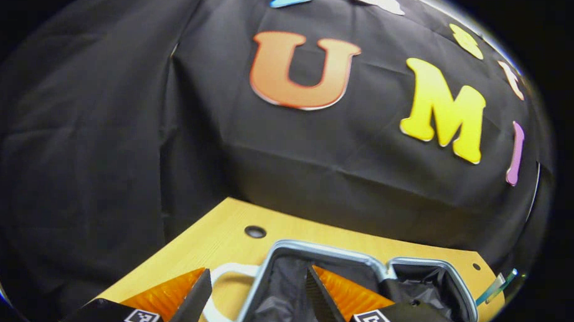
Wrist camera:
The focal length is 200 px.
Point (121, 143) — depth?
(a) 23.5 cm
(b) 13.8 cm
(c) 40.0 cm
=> c
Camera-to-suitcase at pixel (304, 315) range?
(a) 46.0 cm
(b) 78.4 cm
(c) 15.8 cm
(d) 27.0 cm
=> c
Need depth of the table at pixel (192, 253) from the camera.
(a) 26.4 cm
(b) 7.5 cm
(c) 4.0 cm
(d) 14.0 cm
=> a
